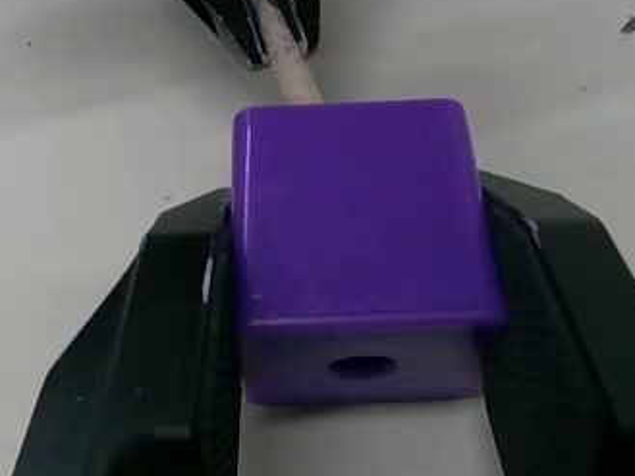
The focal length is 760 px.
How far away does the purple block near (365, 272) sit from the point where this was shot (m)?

0.080

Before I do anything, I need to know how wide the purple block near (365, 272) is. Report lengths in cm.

2.7

